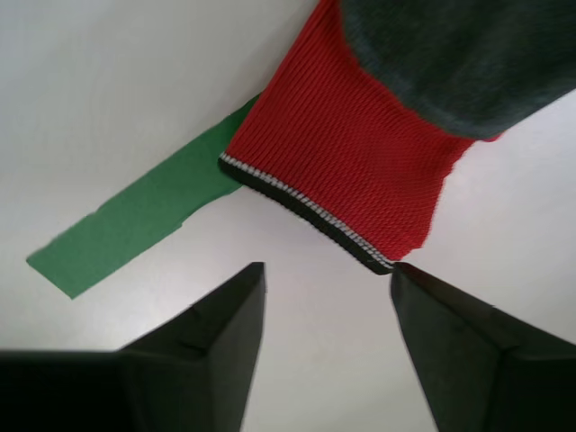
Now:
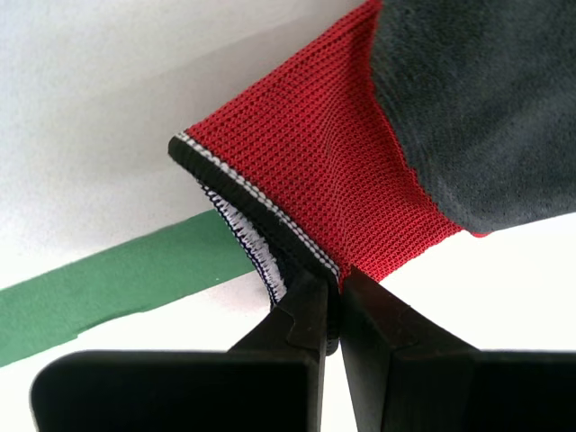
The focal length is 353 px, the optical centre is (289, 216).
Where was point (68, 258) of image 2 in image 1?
[163, 161]
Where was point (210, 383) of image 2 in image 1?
on the gripper
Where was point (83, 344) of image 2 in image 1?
[189, 233]
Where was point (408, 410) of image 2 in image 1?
on the gripper
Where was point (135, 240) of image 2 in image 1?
[211, 135]
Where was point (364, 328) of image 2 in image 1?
on the gripper
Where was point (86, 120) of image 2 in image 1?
[152, 36]
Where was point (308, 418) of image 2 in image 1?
on the gripper
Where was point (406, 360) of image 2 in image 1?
on the gripper
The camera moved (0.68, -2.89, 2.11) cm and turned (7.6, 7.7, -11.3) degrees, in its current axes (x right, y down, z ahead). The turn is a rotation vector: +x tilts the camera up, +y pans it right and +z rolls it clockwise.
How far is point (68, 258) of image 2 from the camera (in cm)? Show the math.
Same point in image 1: (163, 161)
Lens distortion: small
With the camera's turn undone = (163, 161) rotated by (-7.6, -7.7, 11.3) degrees = (119, 177)
Disparity in y = 177 - 258 = -81 px
Pixels from centre = 177 - 216 = -39 px
Depth = (focal length · move down - pixels from centre · move ahead) / disparity = (353 · (-2.89) - (-39) · 2.11) / (-81) = (-1020.17 - (-82.29)) / (-81) = -937.88 / (-81) = 11.6 cm
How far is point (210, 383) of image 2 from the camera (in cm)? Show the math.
Same point in image 1: it moves with the camera, so can't triangulate
Depth by eye ≈ 3.4 cm
